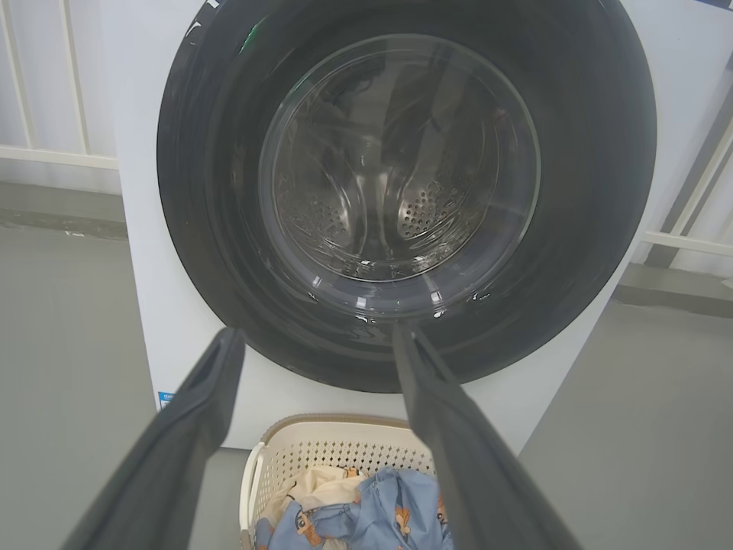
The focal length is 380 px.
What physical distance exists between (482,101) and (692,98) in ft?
0.66

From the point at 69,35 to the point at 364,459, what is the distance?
4.129ft

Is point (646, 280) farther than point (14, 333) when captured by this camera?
Yes

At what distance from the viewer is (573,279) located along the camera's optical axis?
1.380 ft

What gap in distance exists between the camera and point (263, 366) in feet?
1.67

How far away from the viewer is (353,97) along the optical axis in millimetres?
374

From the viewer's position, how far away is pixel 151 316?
457 millimetres

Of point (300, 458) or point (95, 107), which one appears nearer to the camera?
point (300, 458)

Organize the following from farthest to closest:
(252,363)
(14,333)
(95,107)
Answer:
1. (95,107)
2. (14,333)
3. (252,363)

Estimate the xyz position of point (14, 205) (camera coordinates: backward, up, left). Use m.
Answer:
(-1.087, 0.225, 1.134)

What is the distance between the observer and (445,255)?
475mm

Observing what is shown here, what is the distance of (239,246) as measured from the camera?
405mm

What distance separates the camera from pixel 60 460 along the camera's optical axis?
0.53 meters

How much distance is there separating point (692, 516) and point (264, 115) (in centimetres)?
89.4

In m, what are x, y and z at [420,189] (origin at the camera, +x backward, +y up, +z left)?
(-0.441, 0.098, -0.061)

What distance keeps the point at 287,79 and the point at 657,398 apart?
104.1 cm

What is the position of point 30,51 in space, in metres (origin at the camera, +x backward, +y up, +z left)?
(-0.915, 0.623, 0.932)

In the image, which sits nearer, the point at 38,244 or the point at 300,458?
the point at 300,458

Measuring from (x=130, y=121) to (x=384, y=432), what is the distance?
0.50 m

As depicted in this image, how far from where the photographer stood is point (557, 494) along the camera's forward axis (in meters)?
0.65

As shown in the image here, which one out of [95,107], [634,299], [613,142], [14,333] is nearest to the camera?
[613,142]

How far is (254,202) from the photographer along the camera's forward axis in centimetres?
39.9

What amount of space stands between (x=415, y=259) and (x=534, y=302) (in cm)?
14.1
